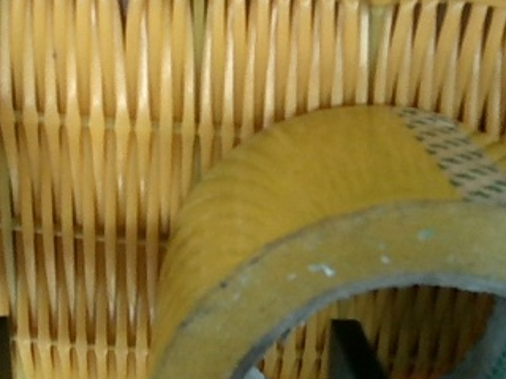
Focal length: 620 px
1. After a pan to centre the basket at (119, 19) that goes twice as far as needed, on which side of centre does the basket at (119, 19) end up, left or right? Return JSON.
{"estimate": "right"}
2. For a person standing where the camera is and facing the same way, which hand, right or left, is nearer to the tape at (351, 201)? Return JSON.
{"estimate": "right"}
